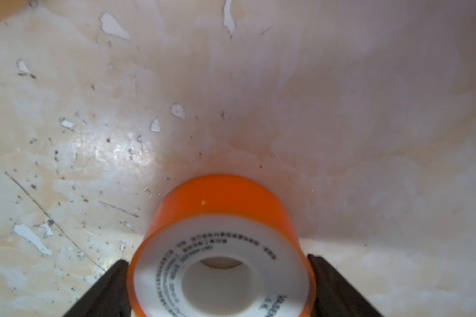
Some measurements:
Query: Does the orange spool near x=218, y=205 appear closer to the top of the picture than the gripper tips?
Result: Yes.
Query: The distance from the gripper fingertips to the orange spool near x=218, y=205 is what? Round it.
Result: Roughly 3 cm.
